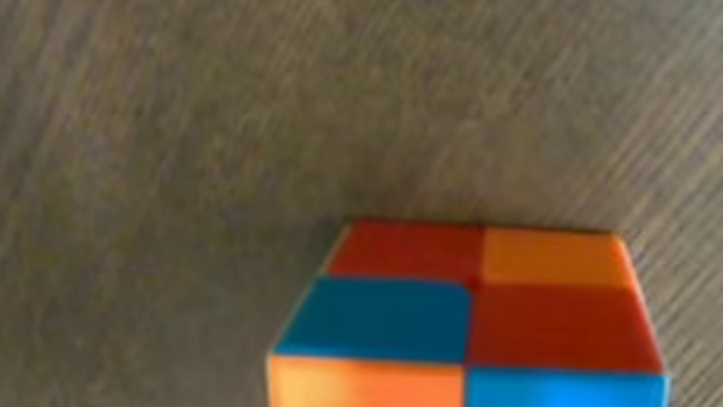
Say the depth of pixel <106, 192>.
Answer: approx. 5.9 in
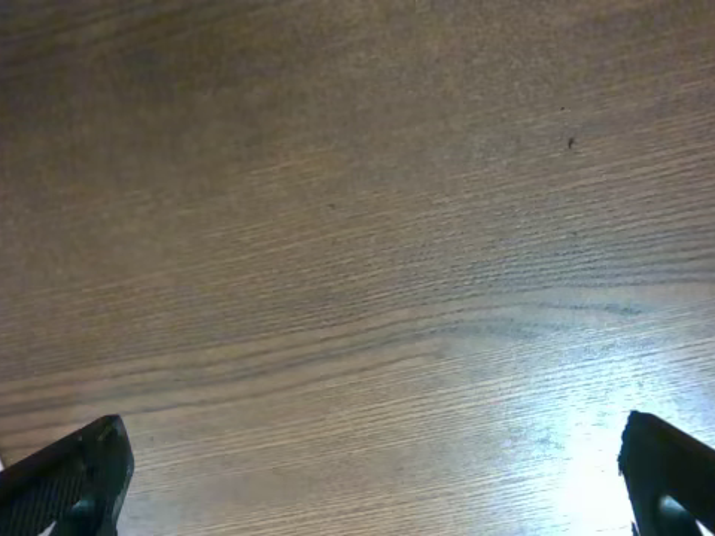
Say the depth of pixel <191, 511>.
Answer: approx. 9.7 in
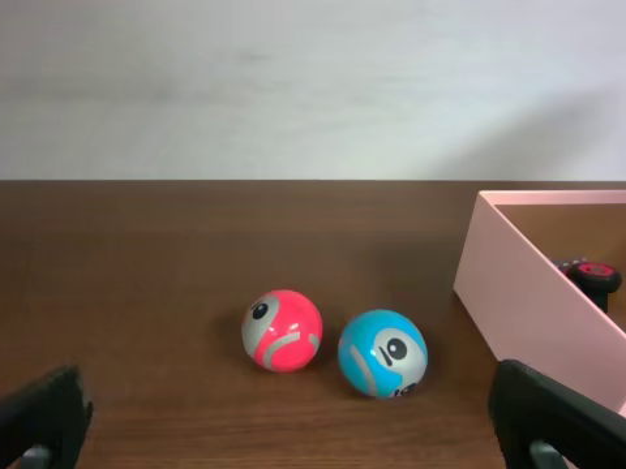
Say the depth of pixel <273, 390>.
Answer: approx. 11.7 in
